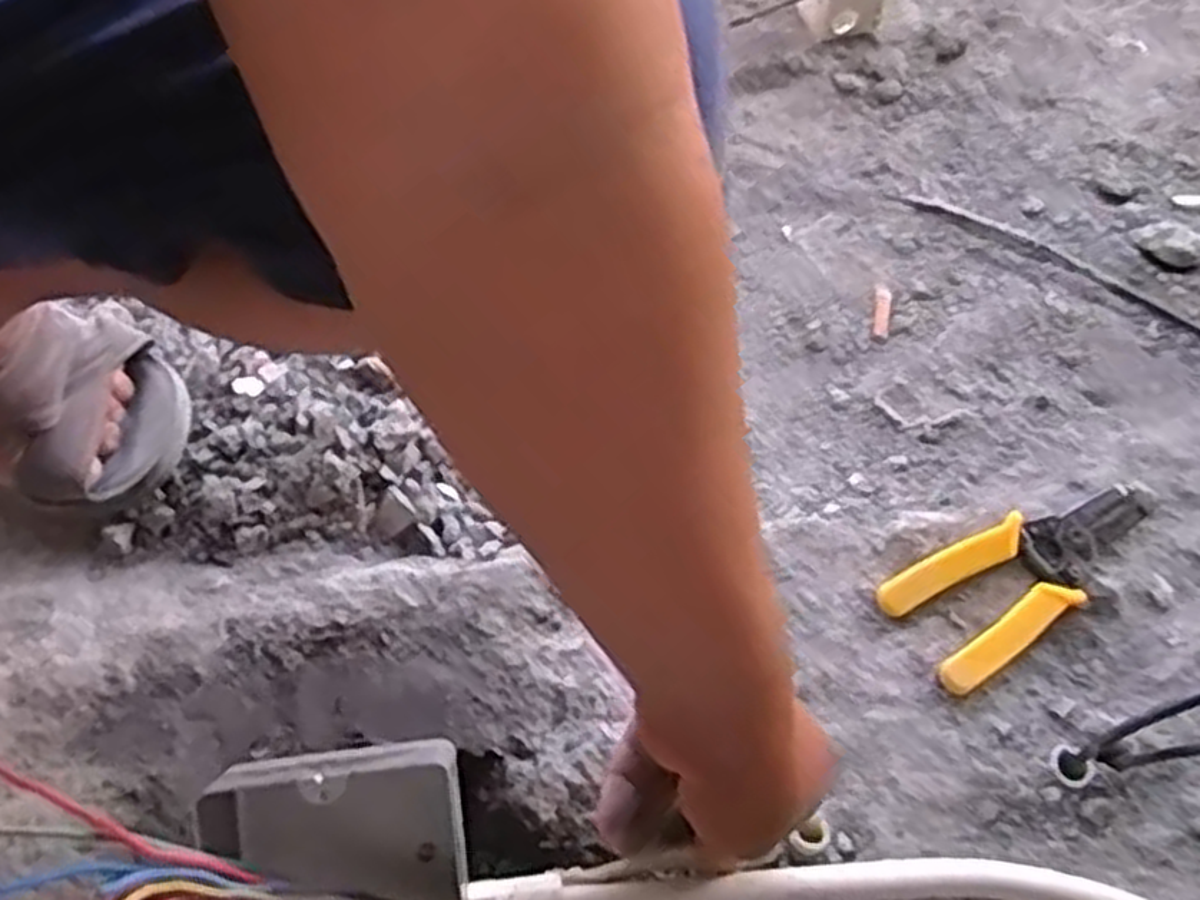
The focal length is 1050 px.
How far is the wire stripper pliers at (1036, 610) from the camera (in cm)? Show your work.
Opposite edges: (937, 673), (1154, 496)
True size across the line of sight ≈ 14.7 cm
Size in the image = √((1154 - 937)² + (673 - 496)²) = 280 px
Depth = focal length × true size / size in the image = 1050 × 14.7 / 280 = 55.1 cm
